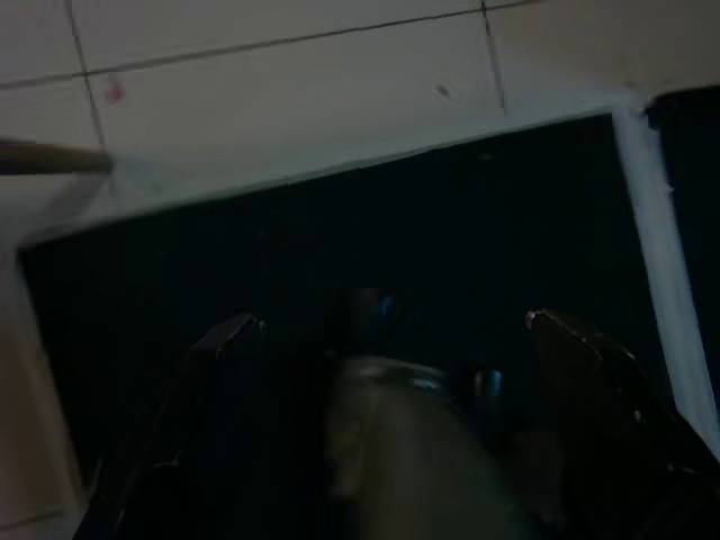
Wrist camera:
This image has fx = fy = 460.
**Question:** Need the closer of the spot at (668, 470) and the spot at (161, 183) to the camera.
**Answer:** spot at (668, 470)

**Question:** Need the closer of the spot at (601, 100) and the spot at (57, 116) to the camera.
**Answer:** spot at (57, 116)

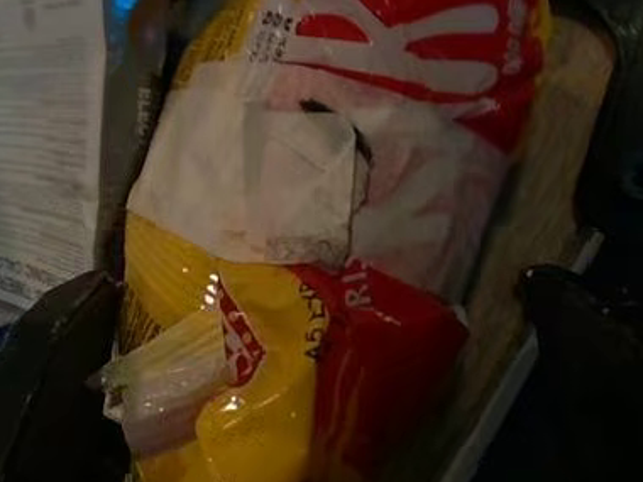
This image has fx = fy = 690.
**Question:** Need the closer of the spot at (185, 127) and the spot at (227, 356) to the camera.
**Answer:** spot at (227, 356)

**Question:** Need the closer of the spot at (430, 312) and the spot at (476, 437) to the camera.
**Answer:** spot at (430, 312)

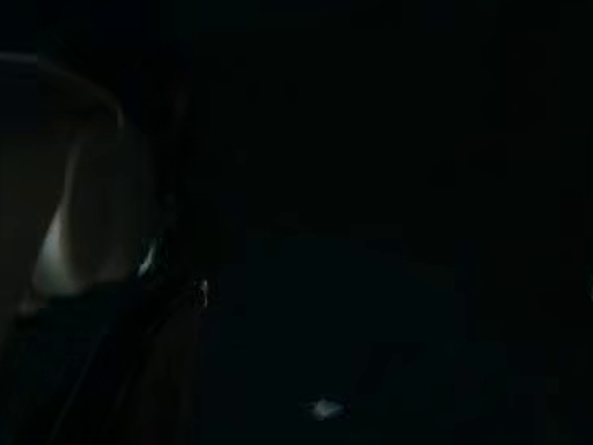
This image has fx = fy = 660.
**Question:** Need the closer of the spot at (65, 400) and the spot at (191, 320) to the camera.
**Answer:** spot at (65, 400)

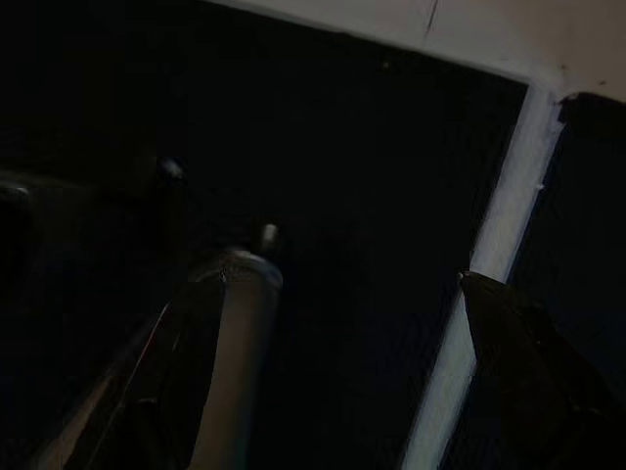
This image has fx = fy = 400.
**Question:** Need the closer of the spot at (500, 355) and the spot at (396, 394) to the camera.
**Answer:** spot at (500, 355)

